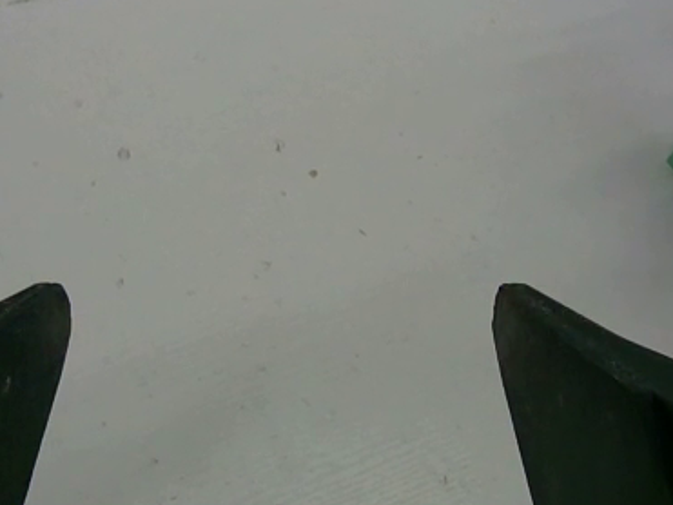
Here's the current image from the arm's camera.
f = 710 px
Input: Calculate the distance from the spot at (423, 211) to the spot at (418, 198). [cm] Answer in a sentence.
Output: Between the spot at (423, 211) and the spot at (418, 198), the distance is 0.9 cm.
Input: At what distance from the camera does the spot at (445, 313) appear (cm)? Answer in a sentence.
Output: Seen from the camera, the spot at (445, 313) lies at a depth of 38.1 cm.
Input: Who is nearer to the camera, the spot at (69, 293) or the spot at (399, 264)? Answer in a sentence.
Output: Comparing the spot at (69, 293) with the spot at (399, 264), the nearer to the camera is the spot at (69, 293).
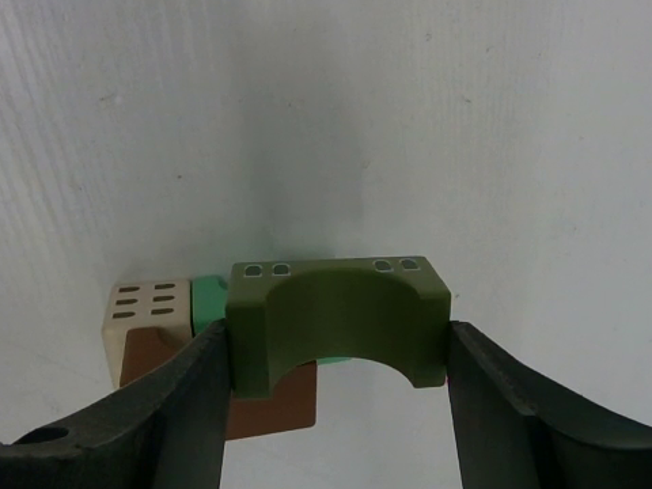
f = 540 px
Input: Calculate the distance from the spot at (405, 395) to the spot at (632, 239). [cm] Answer in a sentence.
Output: Between the spot at (405, 395) and the spot at (632, 239), the distance is 13.5 cm.
Input: At what distance from the camera does the spot at (614, 436) appear (cm)? Answer in a sentence.
Output: Seen from the camera, the spot at (614, 436) lies at a depth of 6.3 cm.
Input: Who is nearer to the camera, the spot at (193, 93) or the spot at (245, 469)? Answer in a sentence.
Output: Comparing the spot at (193, 93) with the spot at (245, 469), the nearer to the camera is the spot at (193, 93).
